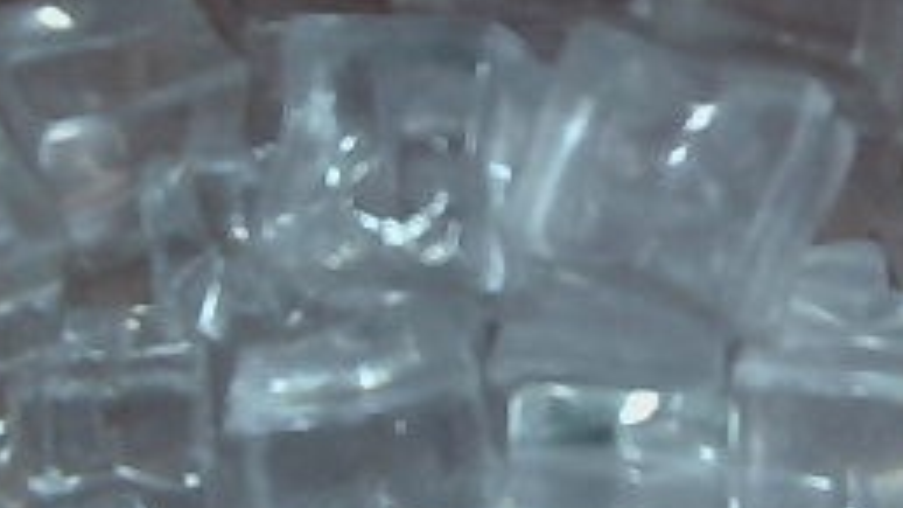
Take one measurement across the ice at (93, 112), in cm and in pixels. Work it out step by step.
Real size ≈ 2.3 cm
Endpoints: (22, 152), (217, 43)
Apparent size = √((217 − 22)² + (152 − 43)²) = 223 px
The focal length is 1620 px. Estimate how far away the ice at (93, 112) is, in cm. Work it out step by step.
Distance = focal length × real size / apparent size = 1620 × 2.3 / 223 = 16.7 cm
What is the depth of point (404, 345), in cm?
15.2
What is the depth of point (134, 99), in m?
0.160
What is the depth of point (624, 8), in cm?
14.2
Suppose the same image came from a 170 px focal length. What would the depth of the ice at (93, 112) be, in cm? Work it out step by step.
Distance = focal length × real size / apparent size = 170 × 2.3 / 223 = 1.8 cm
